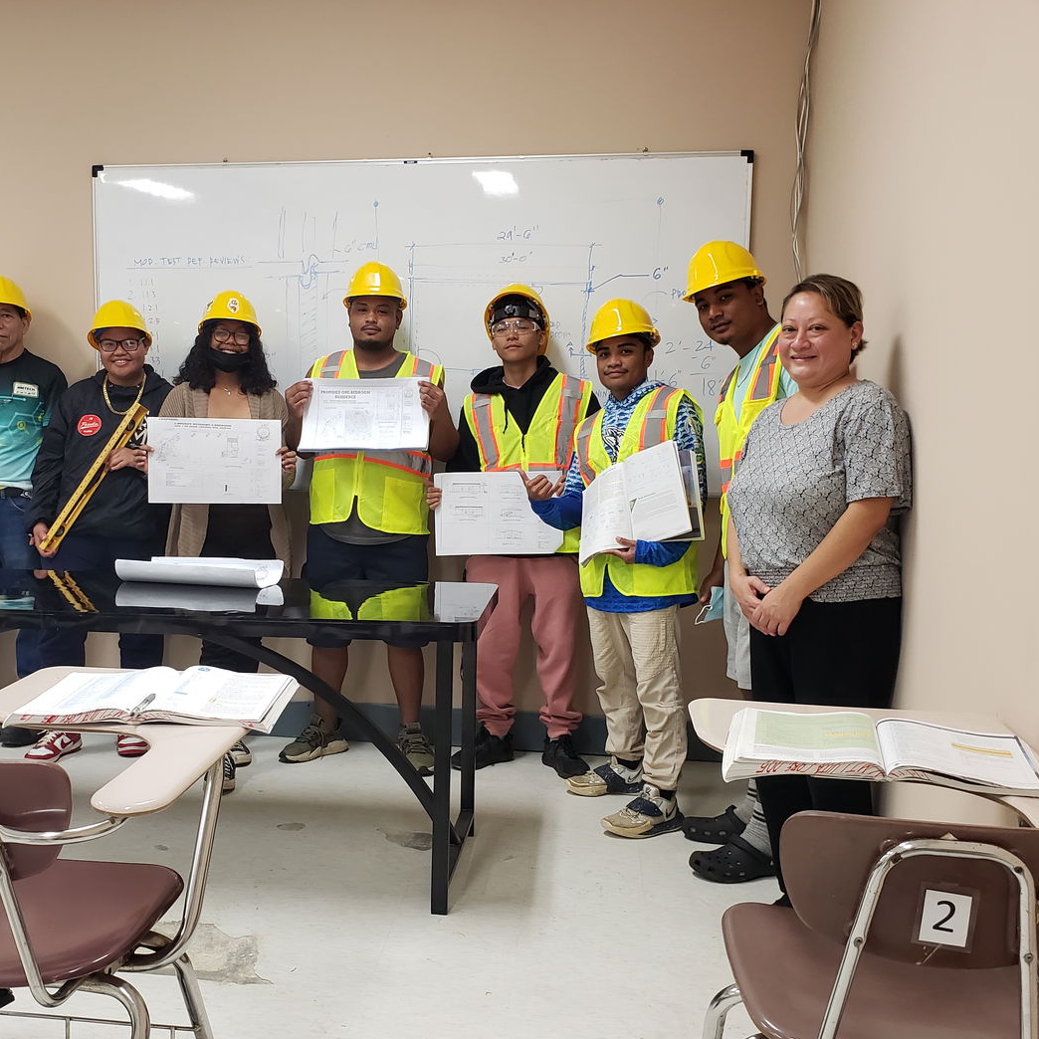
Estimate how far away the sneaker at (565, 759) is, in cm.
434.8
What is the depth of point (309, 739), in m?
4.379
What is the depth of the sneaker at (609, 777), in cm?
400.5
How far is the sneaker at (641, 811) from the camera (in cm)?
366.2
